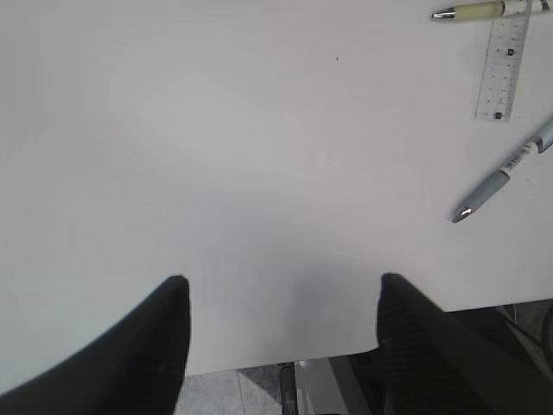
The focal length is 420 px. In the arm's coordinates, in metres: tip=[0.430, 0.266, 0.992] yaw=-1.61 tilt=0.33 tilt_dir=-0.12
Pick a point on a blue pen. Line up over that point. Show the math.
Blue pen: pixel (505, 177)
Where the gripper would land: (272, 222)
Gap right in the image ≈ 0.188 m
Gap up in the image ≈ 0.039 m
Image right, in the arm's axes = (cos(yaw), sin(yaw)) = (cos(-1.61), sin(-1.61)) = (-0.039, -0.999)
Image up, in the arm's axes = (-sin(yaw), cos(yaw)) = (0.999, -0.039)
Move = gap right × image right + gap up × image up = 0.188 × (-0.039, -0.999) + 0.039 × (0.999, -0.039) = (0.032, -0.189) m
Target = tip + move = (0.430, 0.266) + (0.032, -0.189) = (0.462, 0.077) m
Distance to move = √(0.032² + (-0.189)²) = 0.192 m
Lined up before moving (within 0.02 m)? 0.192 ≥ 0.02, so no
